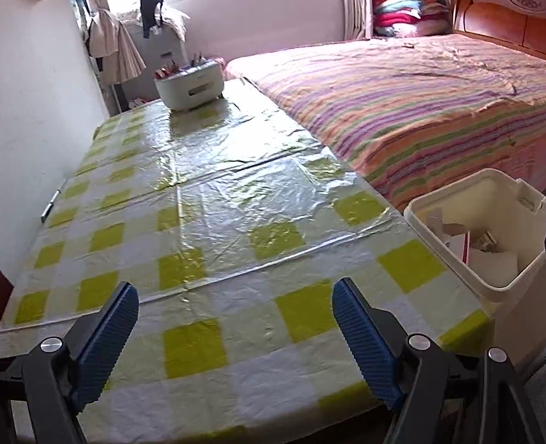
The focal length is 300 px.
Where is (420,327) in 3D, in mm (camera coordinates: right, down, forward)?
(130, 91, 227)

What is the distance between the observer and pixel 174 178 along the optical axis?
50.8 cm

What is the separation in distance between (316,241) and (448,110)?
489mm

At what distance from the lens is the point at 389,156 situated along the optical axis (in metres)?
0.491

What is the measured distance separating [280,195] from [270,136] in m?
0.213

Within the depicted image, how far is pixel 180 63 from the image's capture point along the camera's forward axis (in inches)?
77.84

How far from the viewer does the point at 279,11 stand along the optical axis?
2.376m

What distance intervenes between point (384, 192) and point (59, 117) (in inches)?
45.92

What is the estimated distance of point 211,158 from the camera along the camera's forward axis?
0.547 meters

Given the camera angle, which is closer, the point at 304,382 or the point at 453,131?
the point at 304,382

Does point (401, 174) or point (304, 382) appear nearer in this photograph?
point (304, 382)

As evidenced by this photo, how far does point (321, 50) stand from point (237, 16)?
4.997 feet

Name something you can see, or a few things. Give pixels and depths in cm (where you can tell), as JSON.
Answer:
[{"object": "table", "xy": [216, 243], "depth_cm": 35.5}, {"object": "cream plastic bin", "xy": [524, 282]}, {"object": "grey-white caddy", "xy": [190, 86], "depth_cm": 78.8}]

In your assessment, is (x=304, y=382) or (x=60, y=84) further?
(x=60, y=84)

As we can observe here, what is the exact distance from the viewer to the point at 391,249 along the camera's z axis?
0.997ft

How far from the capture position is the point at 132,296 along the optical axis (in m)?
0.106

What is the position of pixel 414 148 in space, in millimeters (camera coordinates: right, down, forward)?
(268, -131, 506)

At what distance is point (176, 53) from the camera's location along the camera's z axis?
6.270 feet
